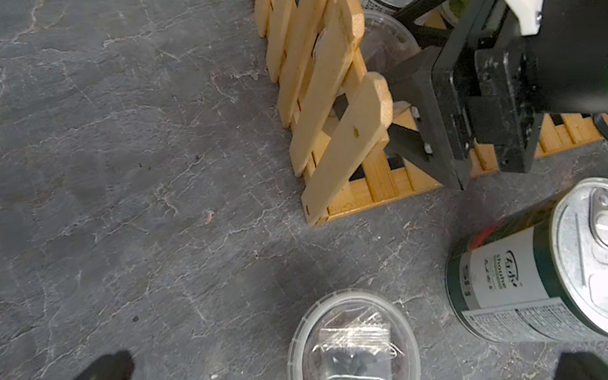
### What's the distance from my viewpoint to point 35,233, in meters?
0.291

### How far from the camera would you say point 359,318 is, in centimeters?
24.4

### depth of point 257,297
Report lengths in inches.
11.8

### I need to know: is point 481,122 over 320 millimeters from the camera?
no

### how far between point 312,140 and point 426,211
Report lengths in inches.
4.8

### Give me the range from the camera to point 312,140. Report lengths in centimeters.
26.1

